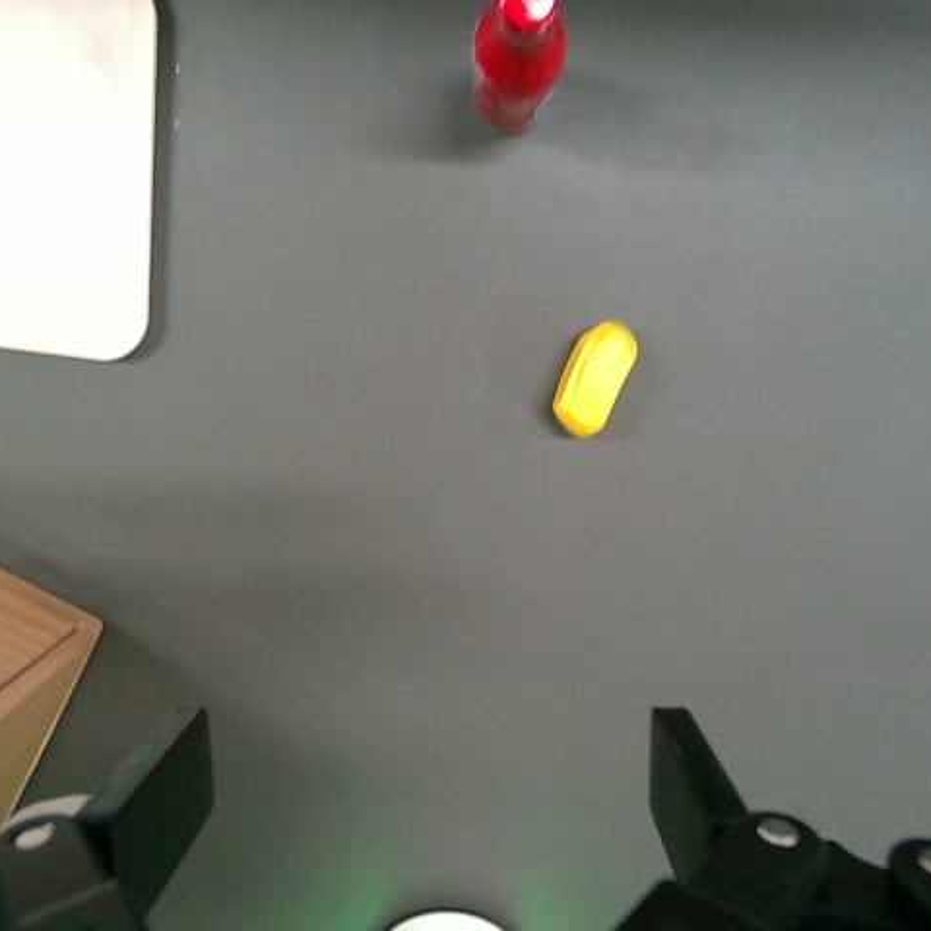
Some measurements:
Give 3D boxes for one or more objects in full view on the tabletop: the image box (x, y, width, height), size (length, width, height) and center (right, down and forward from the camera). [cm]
- yellow eraser: [553, 320, 85, 116], [8.0, 4.0, 4.5], [8.9, -6.4, 53.5] cm

